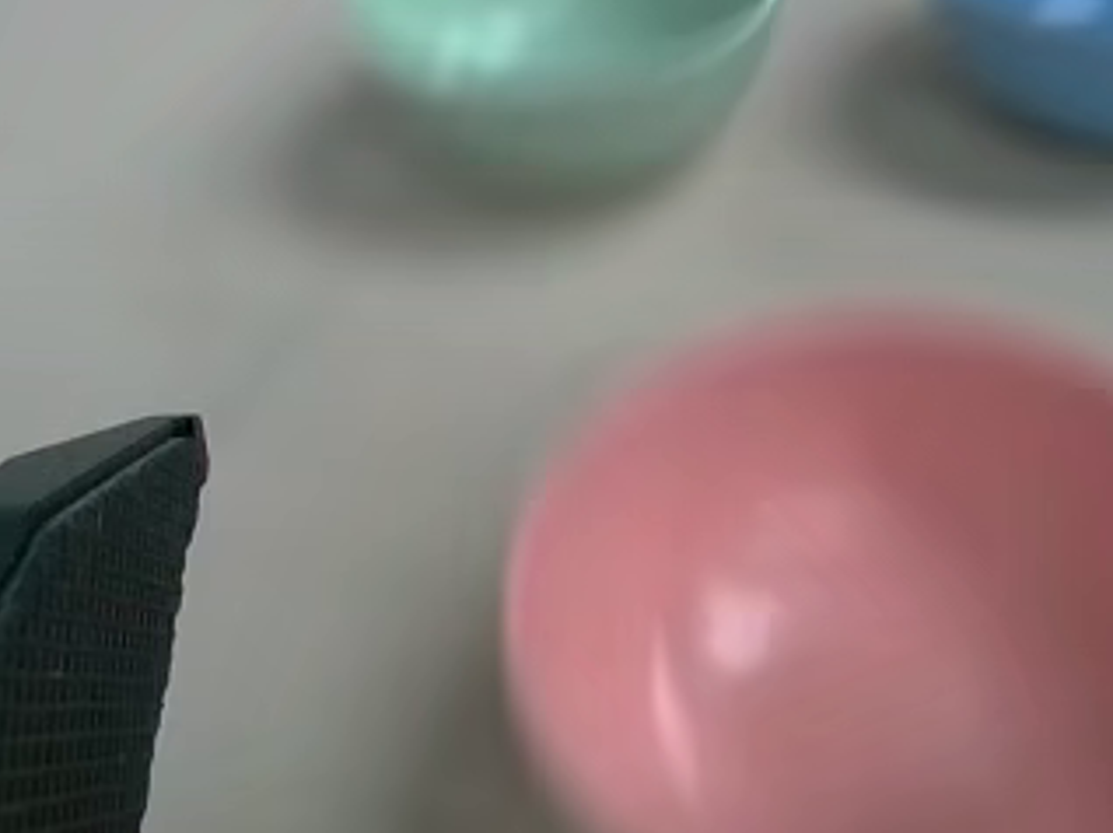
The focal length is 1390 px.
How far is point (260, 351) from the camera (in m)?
0.36
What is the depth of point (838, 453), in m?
0.29
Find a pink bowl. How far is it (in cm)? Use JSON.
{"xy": [852, 680], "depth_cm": 26.8}
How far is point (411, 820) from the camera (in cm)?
25.4
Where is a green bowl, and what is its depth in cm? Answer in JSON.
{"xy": [572, 26], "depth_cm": 45.2}
